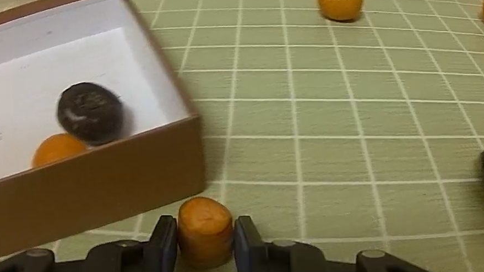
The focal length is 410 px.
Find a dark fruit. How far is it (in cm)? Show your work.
Location: (90, 111)
Opposite edges: (60, 95), (121, 130)
Size in pixels = √((121 - 60)² + (130 - 95)²) = 70 px
Physical size ≈ 3.9 cm
Depth = focal length × physical size / size in pixels = 410 × 3.9 / 70 = 22.8 cm
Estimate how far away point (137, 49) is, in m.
0.284
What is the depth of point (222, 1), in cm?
37.3
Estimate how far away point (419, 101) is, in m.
0.238
